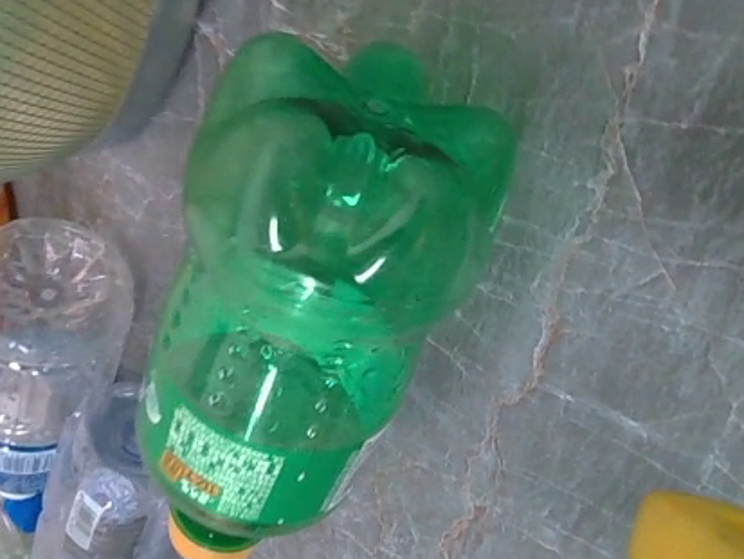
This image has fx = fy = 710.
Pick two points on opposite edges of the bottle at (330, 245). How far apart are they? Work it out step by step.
Real size: about 12.2 cm
Endpoints: (255, 545), (381, 43)
Apparent size = sqrt((381 - 255)^2 + (545 - 43)^2) = 518 px
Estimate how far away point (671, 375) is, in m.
0.14
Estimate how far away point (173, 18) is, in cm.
19.5
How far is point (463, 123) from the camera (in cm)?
13.2
